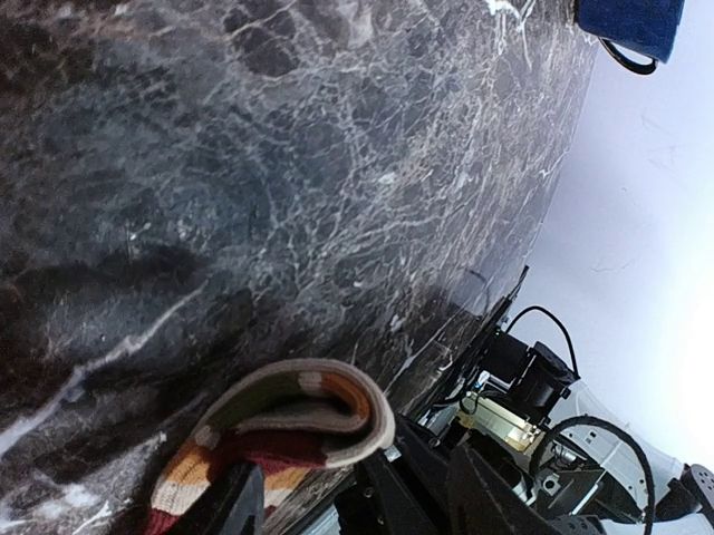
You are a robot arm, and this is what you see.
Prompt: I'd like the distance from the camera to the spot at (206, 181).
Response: 70mm.

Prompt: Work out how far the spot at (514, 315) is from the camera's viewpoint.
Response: 685mm.

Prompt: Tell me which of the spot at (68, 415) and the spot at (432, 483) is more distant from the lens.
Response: The spot at (432, 483).

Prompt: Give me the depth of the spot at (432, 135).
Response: 134mm.

